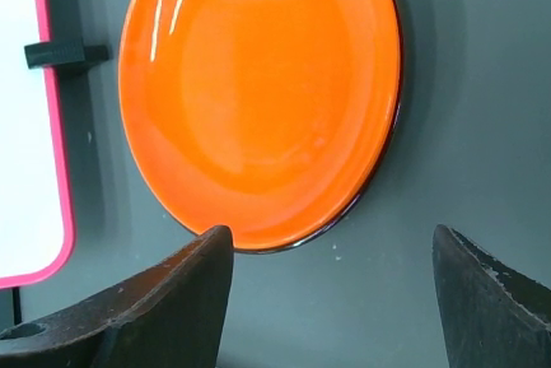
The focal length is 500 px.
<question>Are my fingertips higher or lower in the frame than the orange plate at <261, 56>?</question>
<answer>Lower.</answer>
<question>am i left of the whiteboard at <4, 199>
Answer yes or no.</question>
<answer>No.</answer>
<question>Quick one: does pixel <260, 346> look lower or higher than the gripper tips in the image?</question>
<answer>Lower.</answer>
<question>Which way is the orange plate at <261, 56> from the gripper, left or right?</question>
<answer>Left.</answer>
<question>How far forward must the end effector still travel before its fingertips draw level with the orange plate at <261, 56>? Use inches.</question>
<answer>Around 3.9 inches.</answer>
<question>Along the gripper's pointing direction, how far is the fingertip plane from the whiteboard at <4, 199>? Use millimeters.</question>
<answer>Around 81 millimeters.</answer>
